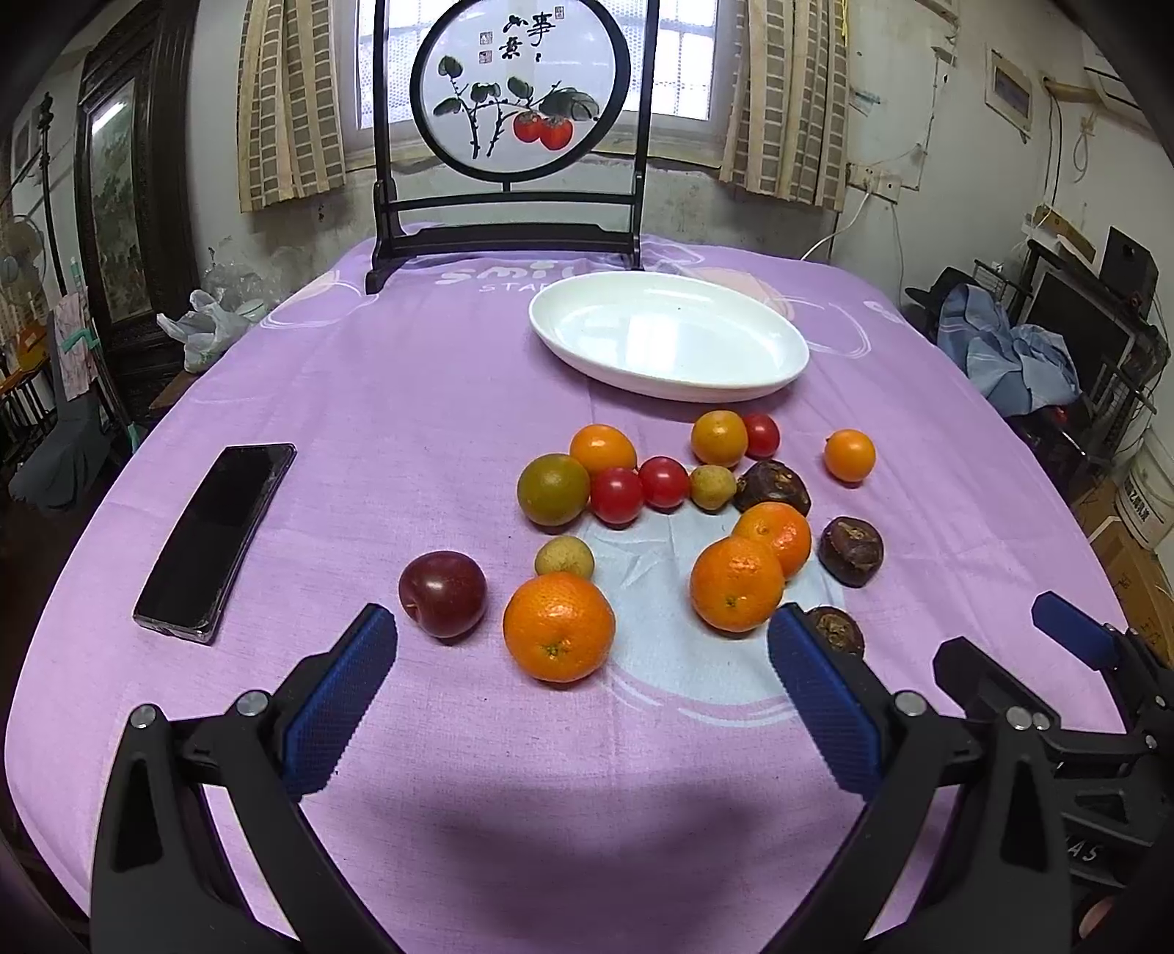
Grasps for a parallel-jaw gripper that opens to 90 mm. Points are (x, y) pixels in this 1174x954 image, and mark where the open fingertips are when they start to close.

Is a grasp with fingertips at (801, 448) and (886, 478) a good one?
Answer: Yes

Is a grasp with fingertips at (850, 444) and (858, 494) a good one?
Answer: Yes

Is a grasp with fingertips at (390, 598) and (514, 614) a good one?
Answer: No

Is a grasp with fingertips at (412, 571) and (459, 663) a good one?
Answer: Yes

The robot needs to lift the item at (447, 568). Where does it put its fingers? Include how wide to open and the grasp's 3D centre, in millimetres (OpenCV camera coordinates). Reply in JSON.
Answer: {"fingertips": [[408, 640], [496, 577]], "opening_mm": 52, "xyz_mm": [-58, 57, 196]}

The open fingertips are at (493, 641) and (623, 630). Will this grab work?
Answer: Yes

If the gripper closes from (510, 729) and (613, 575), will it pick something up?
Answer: Yes

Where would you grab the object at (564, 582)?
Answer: [[481, 641], [635, 641]]

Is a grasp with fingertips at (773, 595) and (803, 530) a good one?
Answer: No

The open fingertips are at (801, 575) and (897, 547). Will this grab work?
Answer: Yes

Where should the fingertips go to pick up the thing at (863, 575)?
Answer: [[839, 512], [856, 600]]

